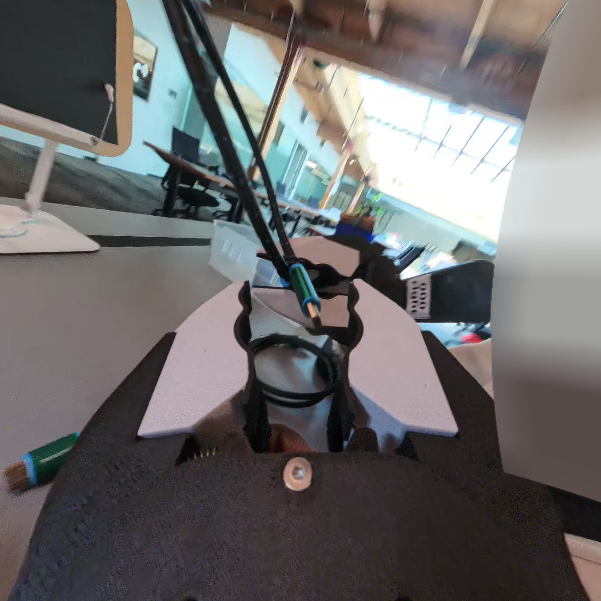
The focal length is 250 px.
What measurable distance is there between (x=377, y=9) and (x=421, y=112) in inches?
69.12

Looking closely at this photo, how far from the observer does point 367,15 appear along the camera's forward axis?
340.0 centimetres

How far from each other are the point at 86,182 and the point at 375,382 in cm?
422.0

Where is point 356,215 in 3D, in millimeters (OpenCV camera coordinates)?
(411, -619, 1844)

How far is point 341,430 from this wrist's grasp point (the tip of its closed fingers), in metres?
0.212

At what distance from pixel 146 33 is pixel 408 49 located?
12.678 ft

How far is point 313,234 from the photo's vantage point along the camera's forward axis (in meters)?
3.660

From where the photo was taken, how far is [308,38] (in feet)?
12.638

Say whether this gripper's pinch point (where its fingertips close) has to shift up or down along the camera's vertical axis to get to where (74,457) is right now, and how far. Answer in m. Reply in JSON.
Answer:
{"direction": "down", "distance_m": 0.044}

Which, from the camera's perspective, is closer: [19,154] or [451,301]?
[451,301]

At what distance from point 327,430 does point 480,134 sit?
5.966 meters

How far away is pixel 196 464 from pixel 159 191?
514.5cm

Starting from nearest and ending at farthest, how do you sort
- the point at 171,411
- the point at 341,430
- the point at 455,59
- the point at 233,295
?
1. the point at 171,411
2. the point at 233,295
3. the point at 341,430
4. the point at 455,59

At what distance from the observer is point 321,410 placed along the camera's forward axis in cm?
31.8

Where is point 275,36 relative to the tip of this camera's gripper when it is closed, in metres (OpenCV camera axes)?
(-0.400, -4.192, 3.869)

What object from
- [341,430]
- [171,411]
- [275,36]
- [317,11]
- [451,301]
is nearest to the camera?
[171,411]

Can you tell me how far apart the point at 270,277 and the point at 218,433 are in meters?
0.438

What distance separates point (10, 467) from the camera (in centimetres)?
15.1

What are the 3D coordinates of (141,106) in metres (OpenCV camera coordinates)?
(-2.670, -3.258, 4.230)

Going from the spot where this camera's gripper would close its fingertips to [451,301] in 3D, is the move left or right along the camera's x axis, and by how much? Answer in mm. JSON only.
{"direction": "right", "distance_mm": 117}

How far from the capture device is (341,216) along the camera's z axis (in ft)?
6.133

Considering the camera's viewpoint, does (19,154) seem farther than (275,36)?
No

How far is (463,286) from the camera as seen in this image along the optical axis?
187mm

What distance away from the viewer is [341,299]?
202mm

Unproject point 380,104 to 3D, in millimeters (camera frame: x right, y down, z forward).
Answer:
(1556, -3825, 4926)

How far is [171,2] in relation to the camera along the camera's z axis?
77 mm

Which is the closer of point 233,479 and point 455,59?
point 233,479
